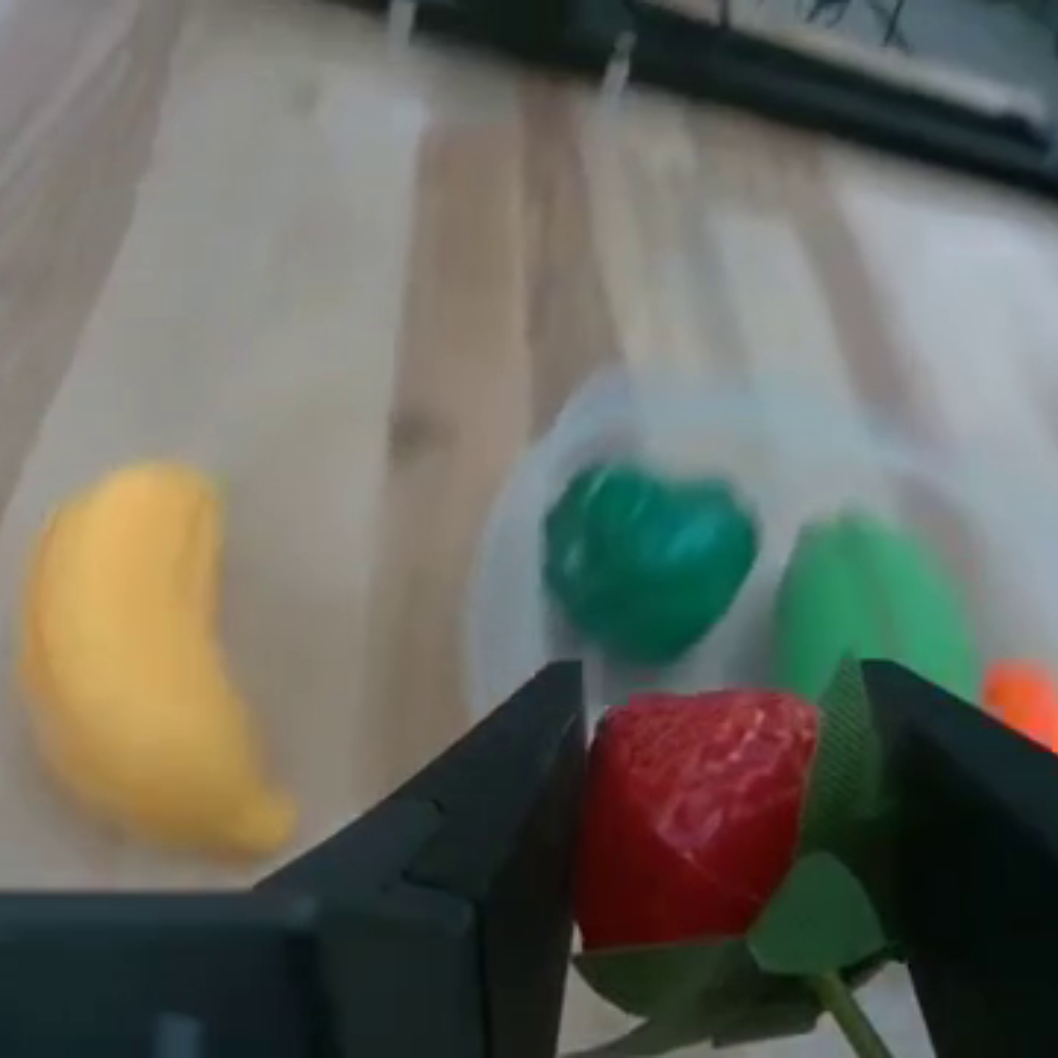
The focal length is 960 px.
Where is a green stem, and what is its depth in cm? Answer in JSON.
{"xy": [836, 983], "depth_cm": 8.5}
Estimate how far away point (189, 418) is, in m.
0.263
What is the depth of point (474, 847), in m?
0.064
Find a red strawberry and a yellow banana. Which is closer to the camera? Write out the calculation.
Red strawberry: pixel (697, 753), depth: about 9.1 cm
Yellow banana: pixel (136, 706), depth: about 17.9 cm
Depths: 9.1 < 17.9
Closer: red strawberry
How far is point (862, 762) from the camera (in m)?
0.089
